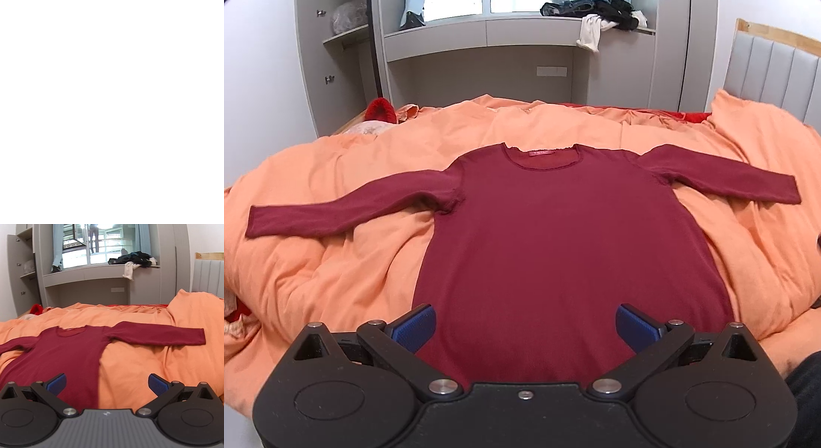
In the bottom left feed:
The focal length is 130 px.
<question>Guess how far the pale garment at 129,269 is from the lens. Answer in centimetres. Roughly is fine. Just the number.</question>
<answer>168</answer>
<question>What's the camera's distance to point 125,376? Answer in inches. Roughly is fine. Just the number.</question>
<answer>12</answer>
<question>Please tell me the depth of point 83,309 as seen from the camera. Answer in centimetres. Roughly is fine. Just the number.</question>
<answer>91</answer>
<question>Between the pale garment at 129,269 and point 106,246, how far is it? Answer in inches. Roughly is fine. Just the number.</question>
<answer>67</answer>
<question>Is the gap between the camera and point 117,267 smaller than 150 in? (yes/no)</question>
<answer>Yes.</answer>
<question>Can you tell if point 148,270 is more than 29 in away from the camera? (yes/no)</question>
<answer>Yes.</answer>
